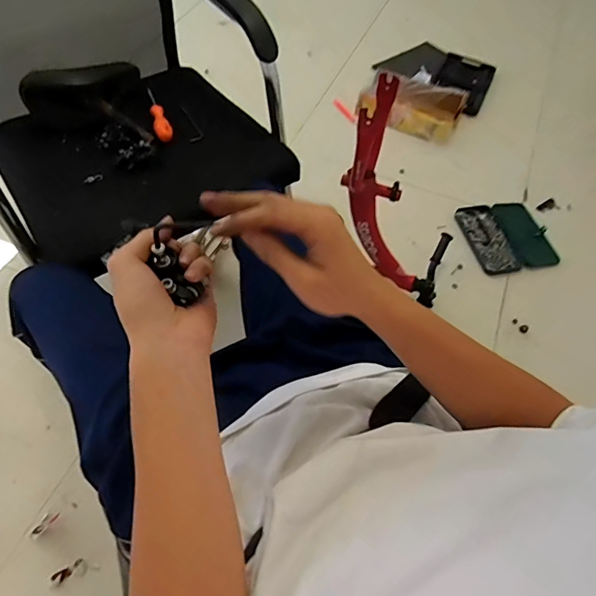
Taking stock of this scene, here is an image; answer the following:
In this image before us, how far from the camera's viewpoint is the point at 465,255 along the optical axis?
1.29m

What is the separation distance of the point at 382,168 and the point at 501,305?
605 millimetres

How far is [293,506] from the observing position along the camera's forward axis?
0.35m

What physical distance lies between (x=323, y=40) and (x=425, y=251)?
1.23 meters

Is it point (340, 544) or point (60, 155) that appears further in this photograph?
point (60, 155)

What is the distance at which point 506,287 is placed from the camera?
1.24 meters

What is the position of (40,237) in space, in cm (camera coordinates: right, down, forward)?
(-43.4, -10.2, 76.0)

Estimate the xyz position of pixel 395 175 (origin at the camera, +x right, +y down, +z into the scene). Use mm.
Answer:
(324, -410, 1507)

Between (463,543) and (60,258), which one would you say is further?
(60,258)

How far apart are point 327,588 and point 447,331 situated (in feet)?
0.71

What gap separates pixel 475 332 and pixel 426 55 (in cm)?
135.3

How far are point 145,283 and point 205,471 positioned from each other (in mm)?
141

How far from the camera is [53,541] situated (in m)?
0.88

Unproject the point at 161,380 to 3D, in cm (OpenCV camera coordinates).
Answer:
(-9.6, 5.8, 31.6)

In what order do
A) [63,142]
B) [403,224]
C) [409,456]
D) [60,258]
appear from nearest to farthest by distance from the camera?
[409,456], [60,258], [63,142], [403,224]

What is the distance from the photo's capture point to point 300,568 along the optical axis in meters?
0.31

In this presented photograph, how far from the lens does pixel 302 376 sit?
49.4 centimetres

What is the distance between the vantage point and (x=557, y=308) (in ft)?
3.98

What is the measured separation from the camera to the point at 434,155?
61.04 inches

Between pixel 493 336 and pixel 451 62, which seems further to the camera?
pixel 451 62

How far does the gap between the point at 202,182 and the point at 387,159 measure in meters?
0.85

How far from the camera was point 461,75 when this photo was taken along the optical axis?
71.85 inches

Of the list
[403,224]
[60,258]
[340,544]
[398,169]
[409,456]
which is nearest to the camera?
[340,544]
